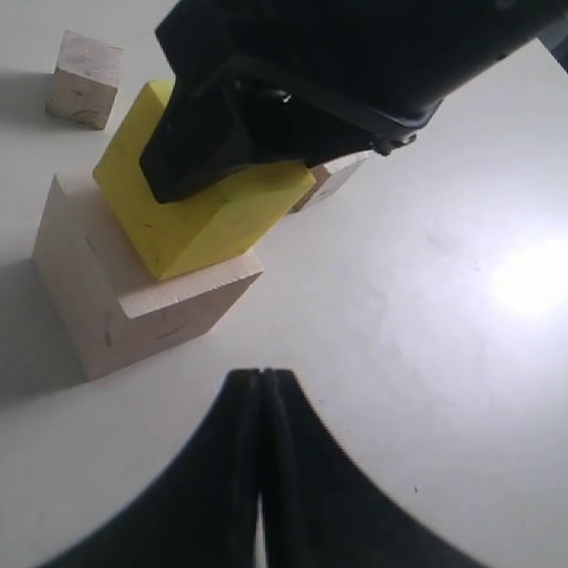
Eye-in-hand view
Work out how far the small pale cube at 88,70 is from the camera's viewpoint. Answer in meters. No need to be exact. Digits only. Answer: 0.37
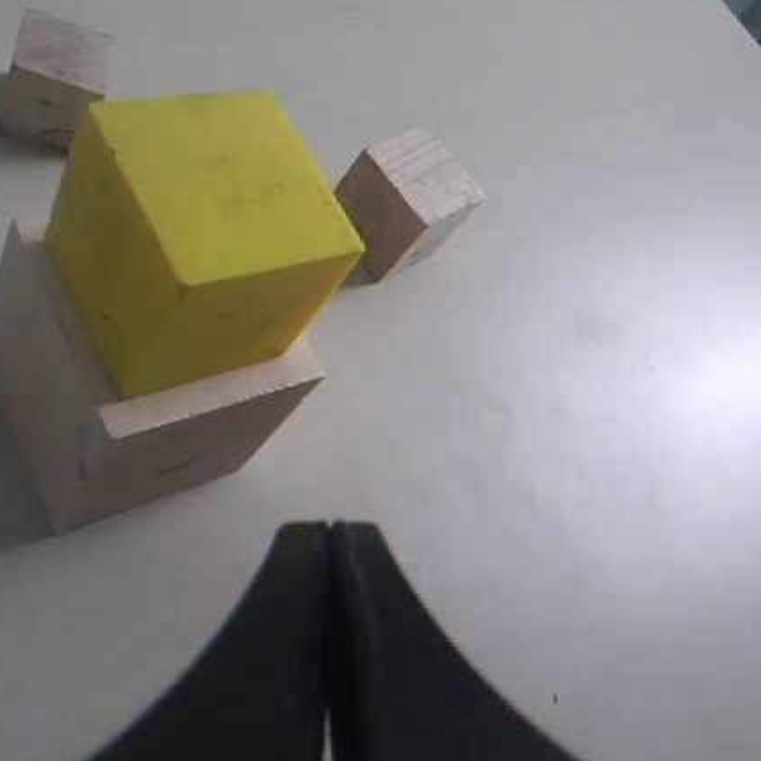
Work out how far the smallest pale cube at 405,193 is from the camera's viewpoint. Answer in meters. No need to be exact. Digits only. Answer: 0.41
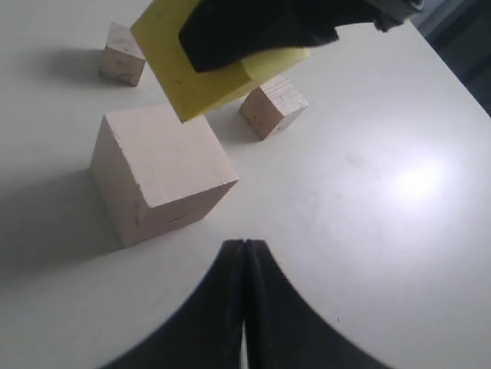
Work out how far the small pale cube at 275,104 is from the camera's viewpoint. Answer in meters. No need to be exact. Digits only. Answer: 0.41
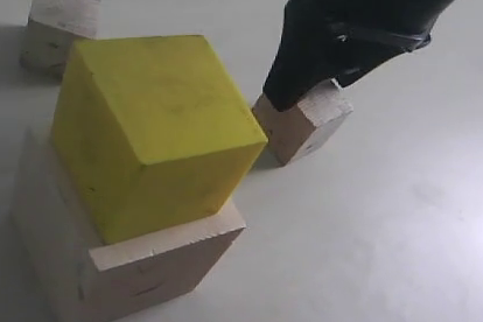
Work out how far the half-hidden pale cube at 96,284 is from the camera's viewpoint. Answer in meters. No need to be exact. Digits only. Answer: 0.25
